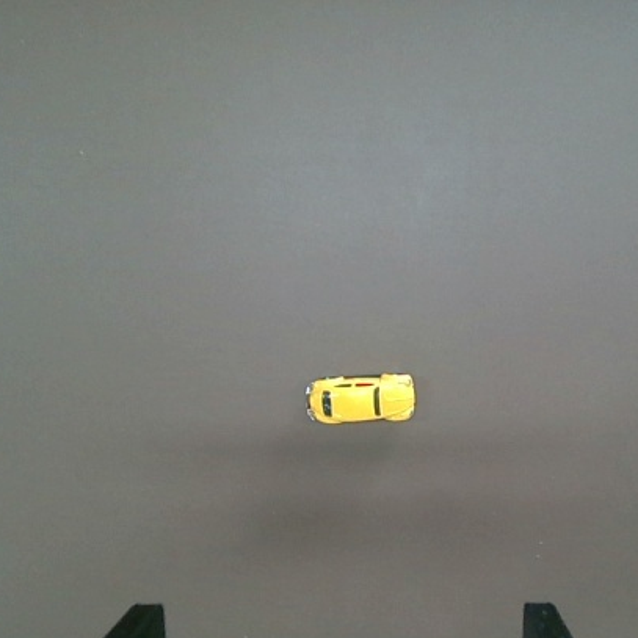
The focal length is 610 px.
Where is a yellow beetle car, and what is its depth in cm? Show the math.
Pixel: (381, 395)
Endpoints: (306, 401), (414, 396)
Size in pixels = sqrt((414 - 306)^2 + (401 - 396)^2) = 108 px
Actual size: about 10.8 cm
Distance = focal length * actual size / size in pixels = 610 * 10.8 / 108 = 61.0 cm
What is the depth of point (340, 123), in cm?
58.4
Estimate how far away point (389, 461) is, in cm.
64.1
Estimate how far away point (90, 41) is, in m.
0.57
